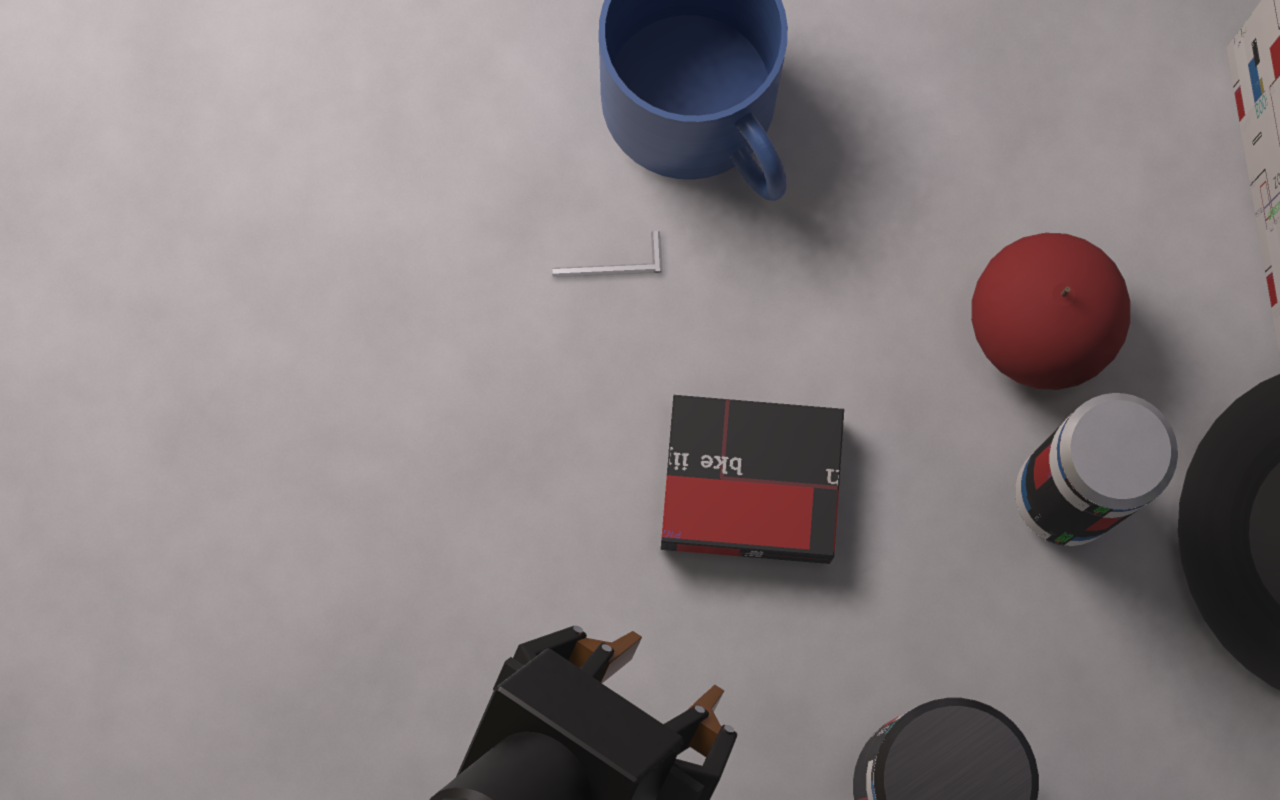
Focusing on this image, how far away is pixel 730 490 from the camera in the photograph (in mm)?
1159

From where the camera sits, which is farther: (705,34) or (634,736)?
(705,34)

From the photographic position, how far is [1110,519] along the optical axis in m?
1.09

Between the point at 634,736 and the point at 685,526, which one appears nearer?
the point at 634,736

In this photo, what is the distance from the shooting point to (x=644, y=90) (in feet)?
4.01

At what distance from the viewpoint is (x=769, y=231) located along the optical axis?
47.77 inches

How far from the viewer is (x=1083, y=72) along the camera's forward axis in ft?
4.04

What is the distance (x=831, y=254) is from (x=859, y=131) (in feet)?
0.22

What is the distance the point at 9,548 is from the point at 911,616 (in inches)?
17.78

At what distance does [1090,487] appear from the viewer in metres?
1.05

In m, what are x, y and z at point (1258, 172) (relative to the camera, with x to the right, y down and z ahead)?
(0.315, -0.116, 1.202)

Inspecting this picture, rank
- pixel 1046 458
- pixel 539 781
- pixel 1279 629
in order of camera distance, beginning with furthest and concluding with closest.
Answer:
1. pixel 1279 629
2. pixel 1046 458
3. pixel 539 781

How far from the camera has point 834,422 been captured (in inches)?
45.88

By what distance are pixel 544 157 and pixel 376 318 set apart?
0.12 metres

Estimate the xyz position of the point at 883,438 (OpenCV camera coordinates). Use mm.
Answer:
(123, 19, 1193)

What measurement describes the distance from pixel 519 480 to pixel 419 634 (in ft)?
0.30

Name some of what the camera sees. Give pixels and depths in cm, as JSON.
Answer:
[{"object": "mug", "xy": [695, 80], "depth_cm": 122.5}, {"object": "can", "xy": [1096, 469], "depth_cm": 105.5}]

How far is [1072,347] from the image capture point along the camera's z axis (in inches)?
44.73
